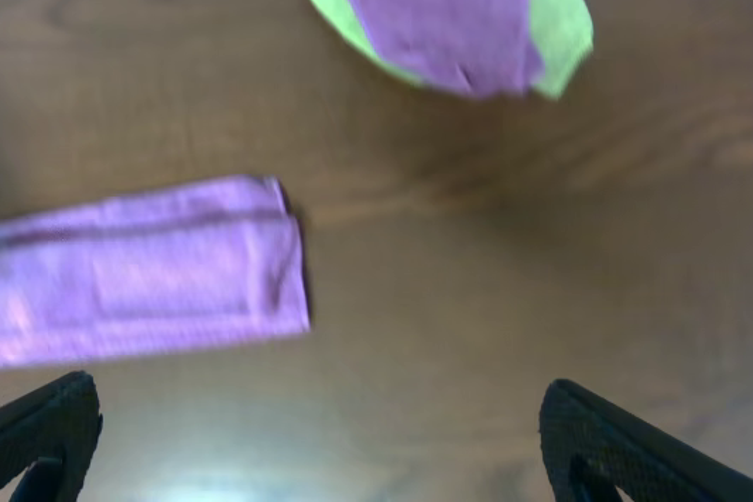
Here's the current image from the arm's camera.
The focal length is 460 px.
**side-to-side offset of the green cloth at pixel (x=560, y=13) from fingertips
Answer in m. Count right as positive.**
0.179

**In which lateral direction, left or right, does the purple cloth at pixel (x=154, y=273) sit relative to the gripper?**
left

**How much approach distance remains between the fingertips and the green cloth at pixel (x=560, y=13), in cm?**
30.6

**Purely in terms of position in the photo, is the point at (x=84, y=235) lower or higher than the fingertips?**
higher

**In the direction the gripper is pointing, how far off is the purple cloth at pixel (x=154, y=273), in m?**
0.226

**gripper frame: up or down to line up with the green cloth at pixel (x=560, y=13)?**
up

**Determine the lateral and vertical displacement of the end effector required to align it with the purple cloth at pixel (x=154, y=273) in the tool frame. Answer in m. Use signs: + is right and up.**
(-0.120, -0.088)

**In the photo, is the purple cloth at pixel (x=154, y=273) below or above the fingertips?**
above

